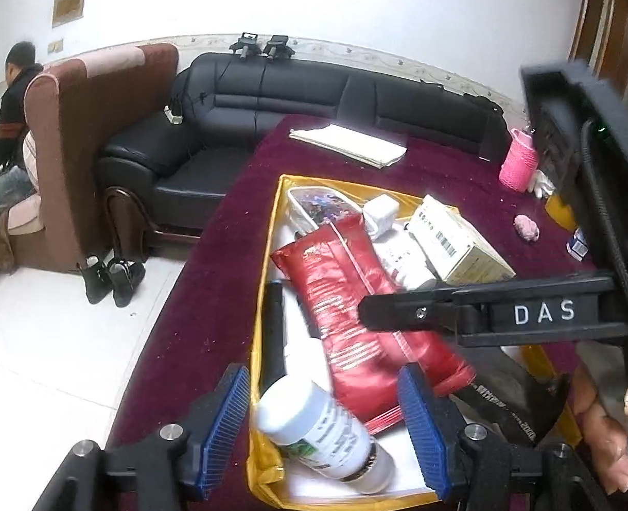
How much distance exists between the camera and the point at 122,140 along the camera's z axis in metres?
1.04

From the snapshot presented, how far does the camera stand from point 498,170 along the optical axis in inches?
28.61

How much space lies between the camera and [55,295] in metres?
1.04

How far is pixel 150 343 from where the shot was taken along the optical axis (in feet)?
0.62

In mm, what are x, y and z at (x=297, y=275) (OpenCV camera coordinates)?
(-12, 14, 219)

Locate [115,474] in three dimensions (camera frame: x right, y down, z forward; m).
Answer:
(-0.052, 0.054, 0.054)

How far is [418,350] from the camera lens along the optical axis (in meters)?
0.17

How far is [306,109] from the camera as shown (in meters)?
1.40

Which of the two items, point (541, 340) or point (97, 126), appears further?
point (97, 126)

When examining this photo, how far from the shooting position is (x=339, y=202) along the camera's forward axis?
0.32m

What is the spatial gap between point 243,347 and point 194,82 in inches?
60.83

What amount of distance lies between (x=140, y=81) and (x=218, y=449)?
1.56m

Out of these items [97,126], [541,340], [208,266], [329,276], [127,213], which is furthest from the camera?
[127,213]

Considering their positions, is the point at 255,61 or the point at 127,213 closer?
the point at 127,213

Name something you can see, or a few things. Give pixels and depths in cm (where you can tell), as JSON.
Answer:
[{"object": "yellow-rimmed tray", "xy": [268, 230]}, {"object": "white bottle", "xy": [325, 428], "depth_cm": 10.9}, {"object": "dark red worktop", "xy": [216, 260], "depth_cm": 26.3}]

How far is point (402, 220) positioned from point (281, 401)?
297mm

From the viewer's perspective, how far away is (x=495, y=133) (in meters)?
1.46

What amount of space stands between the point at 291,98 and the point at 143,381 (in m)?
1.47
